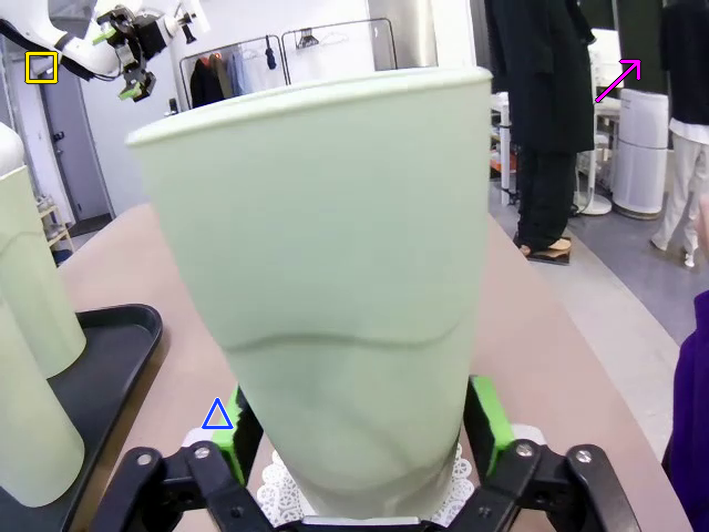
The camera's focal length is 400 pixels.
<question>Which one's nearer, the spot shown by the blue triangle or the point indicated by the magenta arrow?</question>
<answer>spot shown by the blue triangle</answer>
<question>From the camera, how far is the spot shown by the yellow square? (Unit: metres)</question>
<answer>3.03</answer>
